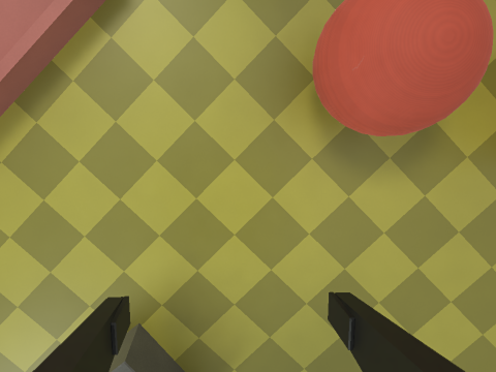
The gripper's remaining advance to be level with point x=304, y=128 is 5 cm.
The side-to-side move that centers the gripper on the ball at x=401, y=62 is 5 cm to the right.
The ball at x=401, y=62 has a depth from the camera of 9 cm.
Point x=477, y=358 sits 16 cm from the gripper's fingertips.
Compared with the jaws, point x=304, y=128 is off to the right.
